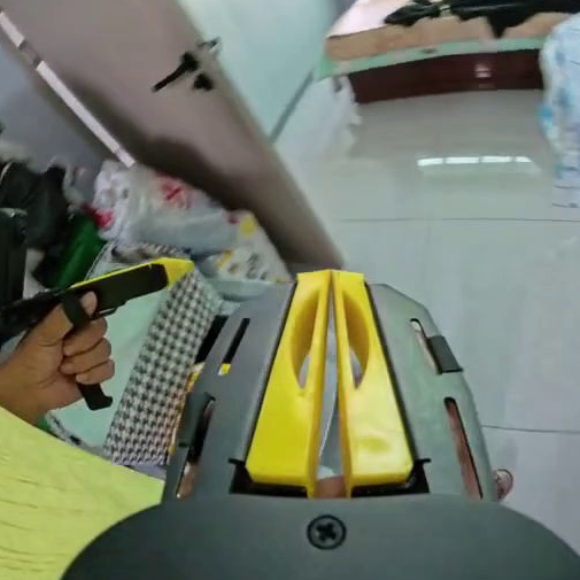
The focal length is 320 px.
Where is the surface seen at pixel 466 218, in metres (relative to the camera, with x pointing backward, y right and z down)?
(-1.327, 0.817, -0.337)

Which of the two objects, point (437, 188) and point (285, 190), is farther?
point (437, 188)

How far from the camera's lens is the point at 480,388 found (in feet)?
3.315

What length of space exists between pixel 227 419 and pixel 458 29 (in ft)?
6.884

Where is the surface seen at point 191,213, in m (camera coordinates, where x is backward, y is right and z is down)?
(-1.108, -0.356, -0.270)

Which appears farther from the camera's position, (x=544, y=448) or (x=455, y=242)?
(x=455, y=242)

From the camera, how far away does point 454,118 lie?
1.631 metres

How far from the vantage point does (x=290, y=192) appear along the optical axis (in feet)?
3.691

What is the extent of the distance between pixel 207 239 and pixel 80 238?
43.7 centimetres

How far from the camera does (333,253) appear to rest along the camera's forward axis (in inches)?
56.56

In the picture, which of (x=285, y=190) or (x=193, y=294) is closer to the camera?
(x=193, y=294)

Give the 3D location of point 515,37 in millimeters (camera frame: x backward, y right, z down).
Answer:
(-1113, 1150, -1378)

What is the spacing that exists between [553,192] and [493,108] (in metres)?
0.758

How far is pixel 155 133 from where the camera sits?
3.733 ft

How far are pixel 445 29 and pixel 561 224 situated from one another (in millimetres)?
1249

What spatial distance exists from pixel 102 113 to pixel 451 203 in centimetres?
167.2

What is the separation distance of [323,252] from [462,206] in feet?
2.352

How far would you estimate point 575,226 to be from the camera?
1.025 metres

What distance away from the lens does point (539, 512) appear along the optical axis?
27.60 inches

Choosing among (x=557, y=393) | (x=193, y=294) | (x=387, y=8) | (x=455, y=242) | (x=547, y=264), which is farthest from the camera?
(x=387, y=8)

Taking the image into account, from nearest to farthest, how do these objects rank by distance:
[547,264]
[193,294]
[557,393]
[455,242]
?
[193,294], [557,393], [547,264], [455,242]

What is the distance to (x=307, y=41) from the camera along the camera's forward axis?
7.708ft

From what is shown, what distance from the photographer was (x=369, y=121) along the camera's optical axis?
6.535 ft
